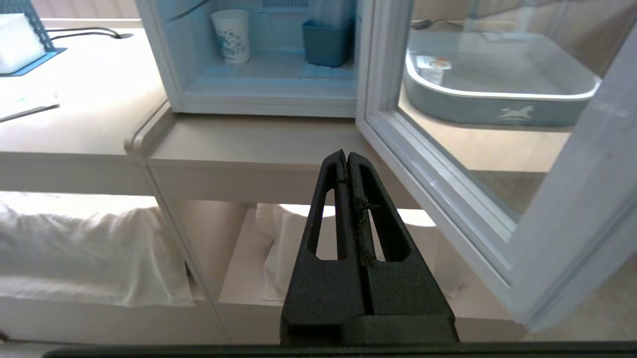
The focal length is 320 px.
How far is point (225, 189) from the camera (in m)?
0.56
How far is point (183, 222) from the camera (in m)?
0.67
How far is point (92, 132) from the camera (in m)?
0.57
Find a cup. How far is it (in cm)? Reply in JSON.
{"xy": [229, 19], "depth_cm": 61.1}
